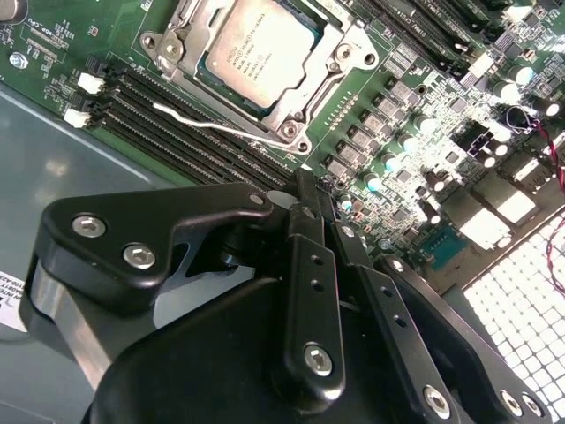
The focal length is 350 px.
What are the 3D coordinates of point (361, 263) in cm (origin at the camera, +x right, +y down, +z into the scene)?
(2.5, 1.7, 10.8)

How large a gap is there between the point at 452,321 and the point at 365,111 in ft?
0.400

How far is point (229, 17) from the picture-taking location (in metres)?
0.160

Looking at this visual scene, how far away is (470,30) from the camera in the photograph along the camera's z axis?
0.529ft

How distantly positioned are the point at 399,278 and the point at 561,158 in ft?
0.451

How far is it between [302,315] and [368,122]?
5.38 inches

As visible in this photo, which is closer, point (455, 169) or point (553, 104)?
point (553, 104)

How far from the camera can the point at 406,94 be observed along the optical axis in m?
0.175

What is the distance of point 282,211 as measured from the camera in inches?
4.70

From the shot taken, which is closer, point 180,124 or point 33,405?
point 33,405

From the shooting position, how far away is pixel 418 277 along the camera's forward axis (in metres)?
0.117

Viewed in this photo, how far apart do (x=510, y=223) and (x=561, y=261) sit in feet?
0.099

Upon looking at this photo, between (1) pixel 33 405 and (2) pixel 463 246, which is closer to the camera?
(1) pixel 33 405

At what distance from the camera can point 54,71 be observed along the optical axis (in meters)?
0.180

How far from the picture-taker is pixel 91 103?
0.569 ft

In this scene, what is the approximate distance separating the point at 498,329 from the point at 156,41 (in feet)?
0.716

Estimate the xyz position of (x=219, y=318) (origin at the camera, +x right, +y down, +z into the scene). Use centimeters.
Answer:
(-1.3, 2.2, 7.1)

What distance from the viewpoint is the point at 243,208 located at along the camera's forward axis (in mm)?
103

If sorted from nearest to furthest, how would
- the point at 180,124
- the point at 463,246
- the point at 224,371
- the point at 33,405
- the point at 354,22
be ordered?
the point at 224,371 < the point at 33,405 < the point at 354,22 < the point at 180,124 < the point at 463,246

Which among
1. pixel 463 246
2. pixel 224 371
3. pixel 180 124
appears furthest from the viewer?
pixel 463 246

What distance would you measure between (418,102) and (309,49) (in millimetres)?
65

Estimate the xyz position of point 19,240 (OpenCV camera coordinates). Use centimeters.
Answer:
(-9.5, 1.1, 12.6)

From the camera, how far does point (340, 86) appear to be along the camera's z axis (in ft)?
0.591
